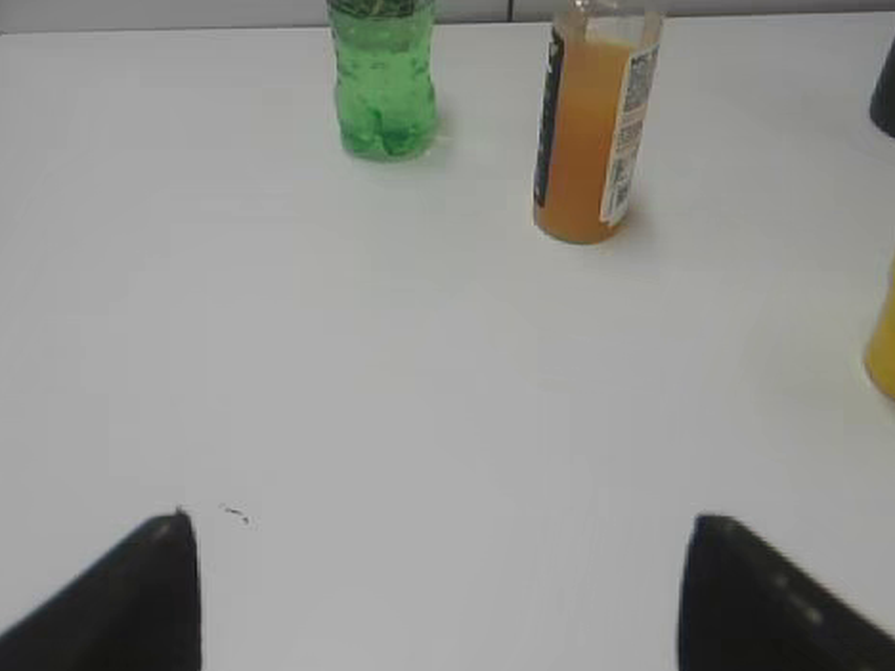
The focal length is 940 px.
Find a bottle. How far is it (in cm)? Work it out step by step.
Position in the image: (609, 33)
Edge pixels: (550, 62), (650, 78)
Size in pixels = sqrt((650 - 550)**2 + (78 - 62)**2) = 101 px
Real size ~ 4.8 cm
Depth = focal length * real size / size in pixels = 940 * 4.8 / 101 = 44.7 cm
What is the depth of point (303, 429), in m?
0.417
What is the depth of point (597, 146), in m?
0.464
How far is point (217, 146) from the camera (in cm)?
55.8
